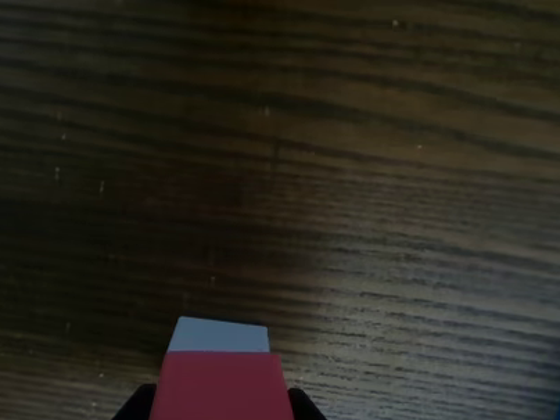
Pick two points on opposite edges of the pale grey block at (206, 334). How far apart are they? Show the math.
Actual span ≈ 2.7 cm
Endpoints: (172, 334), (268, 334)
Apparent span = 268 − 172 = 96 px
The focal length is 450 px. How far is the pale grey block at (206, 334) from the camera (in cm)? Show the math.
Depth = focal length × actual span / apparent span = 450 × 2.7 / 96 = 12.7 cm
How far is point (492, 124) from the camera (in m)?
0.12
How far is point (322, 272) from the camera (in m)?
0.13
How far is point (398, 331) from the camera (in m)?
0.13
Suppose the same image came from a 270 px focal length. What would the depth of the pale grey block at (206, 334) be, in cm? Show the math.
Depth = focal length × actual span / apparent span = 270 × 2.7 / 96 = 7.6 cm
